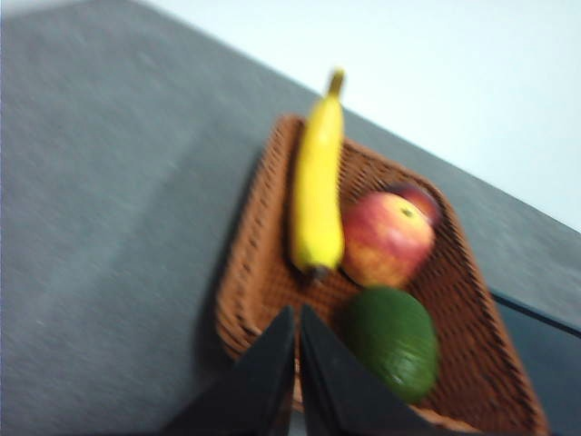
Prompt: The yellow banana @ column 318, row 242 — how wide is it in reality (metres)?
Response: It measures about 0.036m.

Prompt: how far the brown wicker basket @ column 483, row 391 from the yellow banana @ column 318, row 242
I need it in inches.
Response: Close to 5.5in.

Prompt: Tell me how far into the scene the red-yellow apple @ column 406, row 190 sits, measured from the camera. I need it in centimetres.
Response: Its depth is about 36.4cm.

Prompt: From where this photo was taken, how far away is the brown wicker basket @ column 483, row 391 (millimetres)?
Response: That's 260mm.

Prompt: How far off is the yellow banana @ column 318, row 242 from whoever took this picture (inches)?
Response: The yellow banana @ column 318, row 242 sits about 11.0in away.

